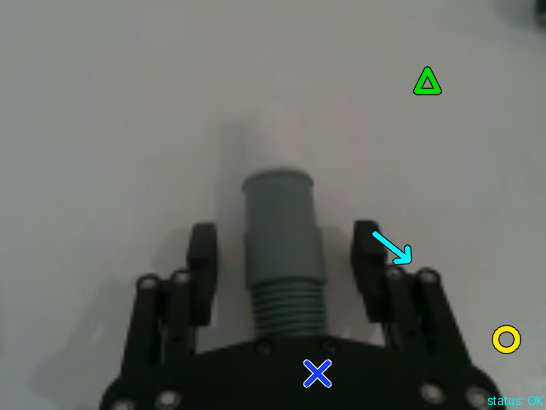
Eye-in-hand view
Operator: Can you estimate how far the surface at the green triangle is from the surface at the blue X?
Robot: 15.1 cm.
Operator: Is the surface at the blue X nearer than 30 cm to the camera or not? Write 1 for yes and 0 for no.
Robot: 1
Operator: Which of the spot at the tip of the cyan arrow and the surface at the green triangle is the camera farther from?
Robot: The surface at the green triangle.
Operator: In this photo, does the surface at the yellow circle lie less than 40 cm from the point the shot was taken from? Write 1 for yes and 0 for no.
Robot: 1
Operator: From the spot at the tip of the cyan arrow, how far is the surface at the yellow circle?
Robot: 4.7 cm.
